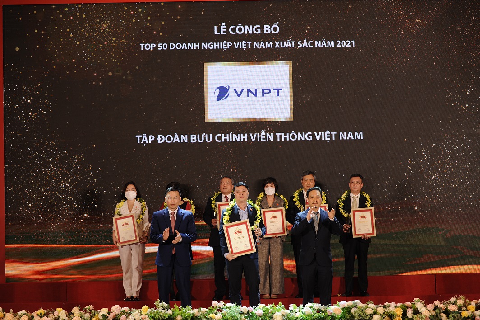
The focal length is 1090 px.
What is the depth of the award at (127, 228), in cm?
1440.0
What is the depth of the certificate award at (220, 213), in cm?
1498.0
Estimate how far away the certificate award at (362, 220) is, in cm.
1498.0
